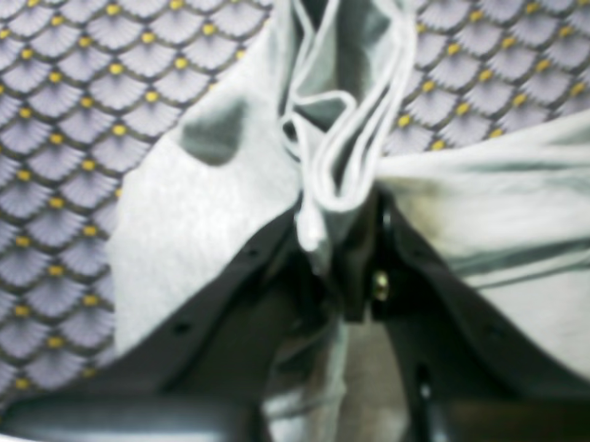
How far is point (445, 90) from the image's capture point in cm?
19.7

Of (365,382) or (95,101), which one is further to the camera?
(95,101)

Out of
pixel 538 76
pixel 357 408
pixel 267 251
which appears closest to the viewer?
pixel 267 251

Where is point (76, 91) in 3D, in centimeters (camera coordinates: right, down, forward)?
(-13.5, -8.2, 22.8)

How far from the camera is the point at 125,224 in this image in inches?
7.64

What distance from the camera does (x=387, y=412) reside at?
159 mm

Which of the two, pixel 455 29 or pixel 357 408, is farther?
pixel 455 29

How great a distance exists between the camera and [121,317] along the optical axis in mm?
197

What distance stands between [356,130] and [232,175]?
0.336 ft

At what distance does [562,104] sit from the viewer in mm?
185

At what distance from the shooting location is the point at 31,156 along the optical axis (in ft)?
0.737

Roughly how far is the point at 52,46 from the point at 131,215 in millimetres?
135

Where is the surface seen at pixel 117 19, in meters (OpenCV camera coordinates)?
(-0.113, -0.131, 0.232)

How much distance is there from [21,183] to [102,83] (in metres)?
0.078

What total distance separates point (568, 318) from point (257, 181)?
18.7 centimetres

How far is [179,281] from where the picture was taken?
17.7cm

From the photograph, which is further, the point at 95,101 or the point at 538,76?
the point at 95,101

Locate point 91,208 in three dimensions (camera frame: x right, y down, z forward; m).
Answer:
(-0.120, -0.007, 0.216)

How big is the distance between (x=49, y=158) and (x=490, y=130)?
0.880 ft

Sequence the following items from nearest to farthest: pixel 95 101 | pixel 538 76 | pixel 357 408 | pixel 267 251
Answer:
pixel 267 251 < pixel 357 408 < pixel 538 76 < pixel 95 101

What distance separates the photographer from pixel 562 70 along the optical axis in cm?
18.9

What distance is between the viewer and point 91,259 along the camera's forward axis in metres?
0.211

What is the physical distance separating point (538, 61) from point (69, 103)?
296 millimetres
